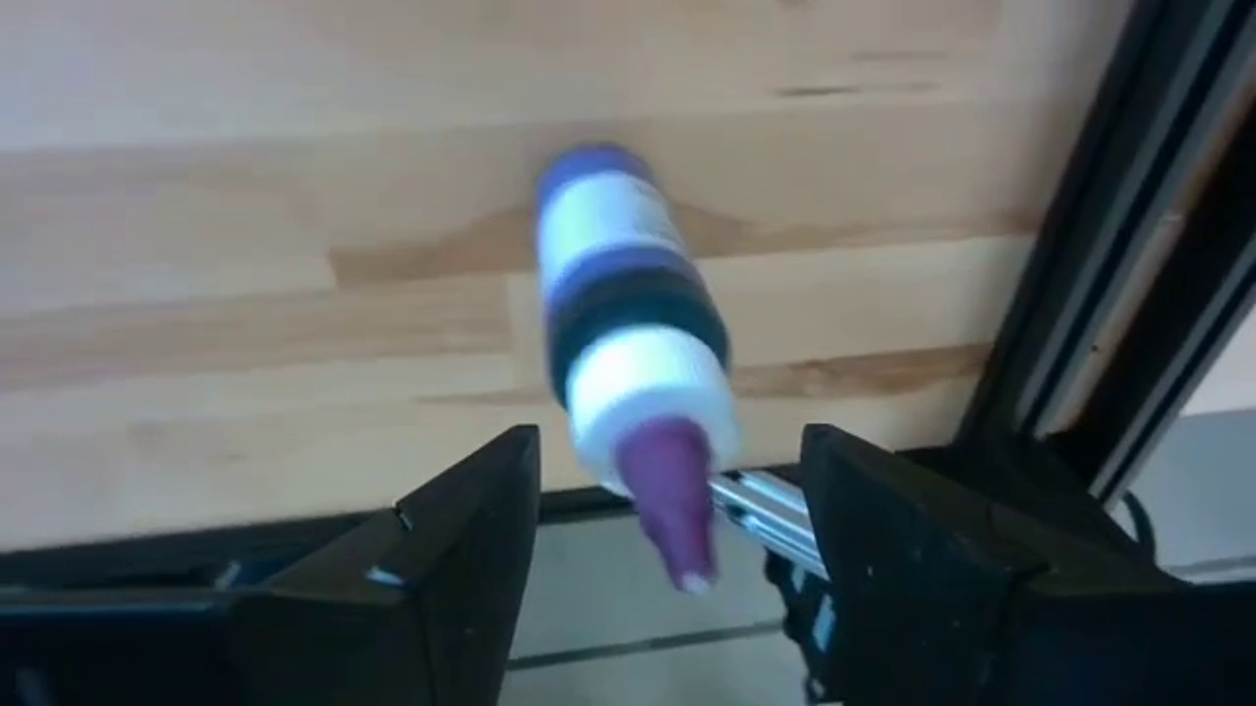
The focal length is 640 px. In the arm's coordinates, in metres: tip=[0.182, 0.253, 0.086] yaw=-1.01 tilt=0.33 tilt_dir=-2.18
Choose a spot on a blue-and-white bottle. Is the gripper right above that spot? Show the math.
Blue-and-white bottle: at (627, 381)
Spot straight below the gripper: (619, 212)
Offset right in the picture ≈ -0.010 m
Offset up in the picture ≈ 0.016 m (as if seen from straight overhead; perspective puts the point's pixel below the landing spot)
Picture right, in the arm's axes = (cos(yaw), sin(yaw)) = (cos(-1.01), sin(-1.01)) = (0.532, -0.847)
Picture up, in the arm's axes = (-sin(yaw), cos(yaw)) = (0.847, 0.532)
Move = offset right · picture right + offset up · picture up = -0.010 · (0.532, -0.847) + 0.016 · (0.847, 0.532) = (0.008, 0.017) m
Goal = tip + move = (0.182, 0.253) + (0.008, 0.017) = (0.190, 0.270) m
Distance to move = √(0.008² + 0.017²) = 0.019 m
Lined up (within 0.02 m)? 0.019 < 0.02, so yes
